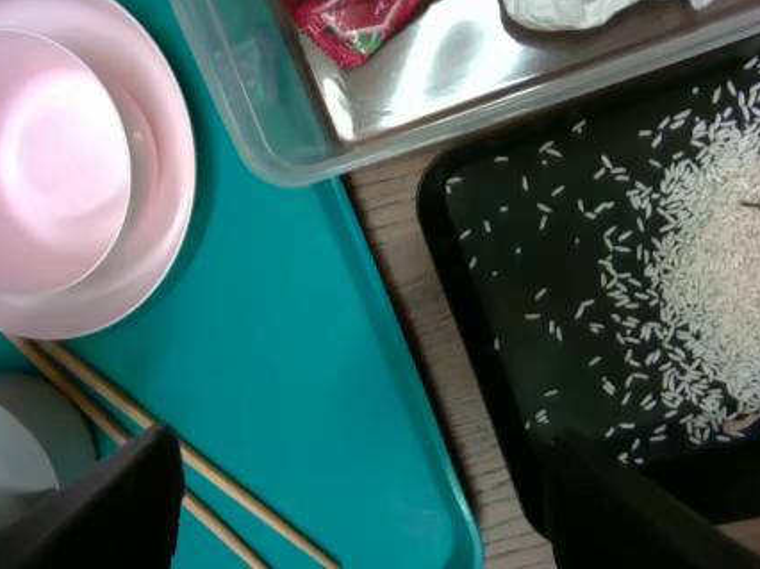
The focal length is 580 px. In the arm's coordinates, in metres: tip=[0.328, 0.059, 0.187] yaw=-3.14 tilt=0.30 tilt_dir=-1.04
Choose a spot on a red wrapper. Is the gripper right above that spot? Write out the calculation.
Red wrapper: pixel (352, 6)
Spot straight below the gripper: (424, 250)
Offset right in the image ≈ -0.034 m
Offset up in the image ≈ 0.112 m
Image right, in the arm's axes = (cos(yaw), sin(yaw)) = (cos(-3.14), sin(-3.14)) = (-1.000, -0.002)
Image up, in the arm's axes = (-sin(yaw), cos(yaw)) = (0.002, -1.000)
Move = offset right × image right + offset up × image up = -0.034 × (-1.000, -0.002) + 0.112 × (0.002, -1.000) = (0.034, -0.112) m
Target = tip + move = (0.328, 0.059) + (0.034, -0.112) = (0.362, -0.053) m
Distance to move = √(0.034² + (-0.112)²) = 0.117 m
Lined up (within 0.02 m)? 0.117 ≥ 0.02, so no
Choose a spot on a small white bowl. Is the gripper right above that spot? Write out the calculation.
Small white bowl: pixel (15, 164)
Spot straight below the gripper: (424, 250)
Offset right in the image ≈ -0.219 m
Offset up in the image ≈ 0.039 m
Image right, in the arm's axes = (cos(yaw), sin(yaw)) = (cos(-3.14), sin(-3.14)) = (-1.000, -0.002)
Image up, in the arm's axes = (-sin(yaw), cos(yaw)) = (0.002, -1.000)
Move = offset right × image right + offset up × image up = -0.219 × (-1.000, -0.002) + 0.039 × (0.002, -1.000) = (0.219, -0.039) m
Target = tip + move = (0.328, 0.059) + (0.219, -0.039) = (0.547, 0.020) m
Distance to move = √(0.219² + (-0.039)²) = 0.222 m
Lined up (within 0.02 m)? 0.222 ≥ 0.02, so no
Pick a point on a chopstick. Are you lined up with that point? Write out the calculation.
Chopstick: pixel (31, 352)
Spot straight below the gripper: (424, 250)
Offset right in the image ≈ -0.219 m
Offset up in the image ≈ -0.066 m
Image right, in the arm's axes = (cos(yaw), sin(yaw)) = (cos(-3.14), sin(-3.14)) = (-1.000, -0.002)
Image up, in the arm's axes = (-sin(yaw), cos(yaw)) = (0.002, -1.000)
Move = offset right × image right + offset up × image up = -0.219 × (-1.000, -0.002) + (-0.066) × (0.002, -1.000) = (0.219, 0.066) m
Target = tip + move = (0.328, 0.059) + (0.219, 0.066) = (0.547, 0.125) m
Distance to move = √(0.219² + 0.066²) = 0.229 m
Lined up (within 0.02 m)? 0.229 ≥ 0.02, so no
